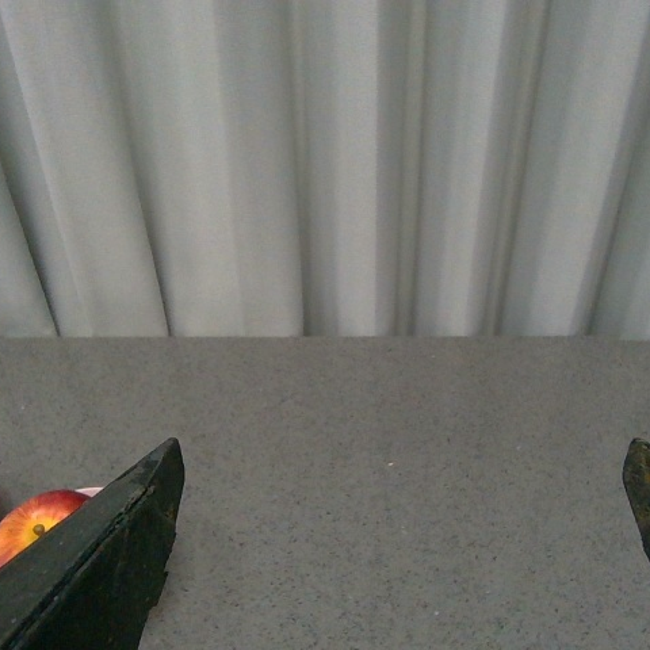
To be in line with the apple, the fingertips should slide 21cm to the left.
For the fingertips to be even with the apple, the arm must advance 16cm.
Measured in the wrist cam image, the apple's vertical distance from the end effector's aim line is 20cm down.
